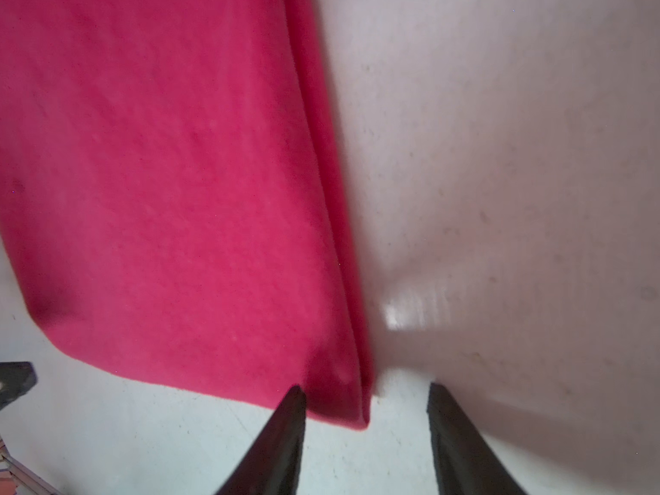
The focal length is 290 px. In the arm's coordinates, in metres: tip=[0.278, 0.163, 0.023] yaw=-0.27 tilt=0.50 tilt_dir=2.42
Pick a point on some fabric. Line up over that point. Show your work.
Fabric: at (149, 116)
Going straight down, the gripper lands at: (372, 383)
Error right in the picture ≈ -0.073 m
Error up in the picture ≈ 0.084 m
Picture right, in the arm's axes = (cos(yaw), sin(yaw)) = (cos(-0.27), sin(-0.27)) = (0.964, -0.267)
Picture up, in the arm's axes = (-sin(yaw), cos(yaw)) = (0.267, 0.964)
Move = error right × picture right + error up × picture up = -0.073 × (0.964, -0.267) + 0.084 × (0.267, 0.964) = (-0.048, 0.100) m
Goal = tip + move = (0.278, 0.163) + (-0.048, 0.100) = (0.230, 0.263) m
Length of the move = √((-0.048)² + 0.100²) = 0.111 m
Already lined up (within 0.02 m)? 0.111 ≥ 0.02, so no
